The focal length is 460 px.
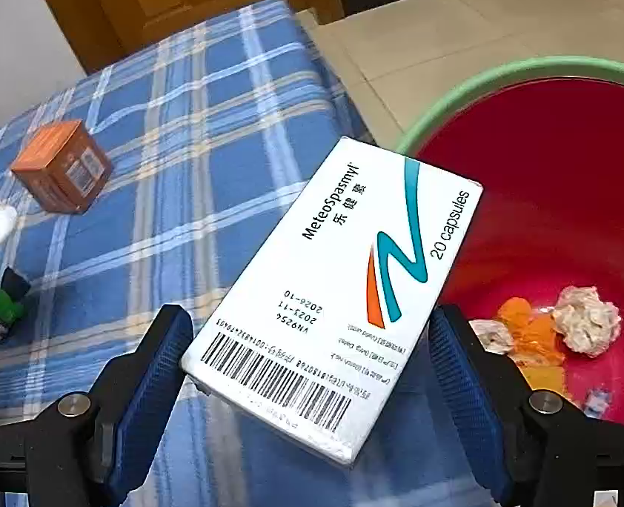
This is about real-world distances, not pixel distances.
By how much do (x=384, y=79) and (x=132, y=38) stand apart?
109.1 cm

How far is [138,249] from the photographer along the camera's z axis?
232 millimetres

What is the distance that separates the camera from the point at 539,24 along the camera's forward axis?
4.011 feet

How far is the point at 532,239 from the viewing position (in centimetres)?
35.9

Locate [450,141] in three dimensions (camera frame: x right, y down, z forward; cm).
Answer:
(8.7, -6.9, 27.1)

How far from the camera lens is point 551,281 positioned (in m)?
0.39

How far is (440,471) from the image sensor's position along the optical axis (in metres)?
0.13

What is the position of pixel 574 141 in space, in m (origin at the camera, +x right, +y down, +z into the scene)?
(0.184, -0.073, 0.275)

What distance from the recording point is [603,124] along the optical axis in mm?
254

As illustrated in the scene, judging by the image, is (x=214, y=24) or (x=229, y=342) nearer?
(x=229, y=342)

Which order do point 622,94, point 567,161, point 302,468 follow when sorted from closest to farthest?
point 302,468 → point 622,94 → point 567,161

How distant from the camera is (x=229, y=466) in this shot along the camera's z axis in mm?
151

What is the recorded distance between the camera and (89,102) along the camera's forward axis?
370 millimetres

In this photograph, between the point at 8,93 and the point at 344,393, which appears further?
the point at 8,93

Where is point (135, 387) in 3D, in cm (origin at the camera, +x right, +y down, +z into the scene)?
(-3.5, 2.8, 8.4)

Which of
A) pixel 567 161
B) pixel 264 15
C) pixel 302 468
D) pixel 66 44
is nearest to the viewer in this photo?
pixel 302 468

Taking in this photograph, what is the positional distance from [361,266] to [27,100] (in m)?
1.86

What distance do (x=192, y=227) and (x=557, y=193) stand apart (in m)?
0.27

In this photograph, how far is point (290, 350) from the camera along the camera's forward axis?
105mm

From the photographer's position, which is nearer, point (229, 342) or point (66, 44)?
point (229, 342)

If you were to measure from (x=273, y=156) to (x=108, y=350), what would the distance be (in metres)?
0.13

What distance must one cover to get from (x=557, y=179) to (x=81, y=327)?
1.071 feet

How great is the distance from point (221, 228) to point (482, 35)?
4.448 ft
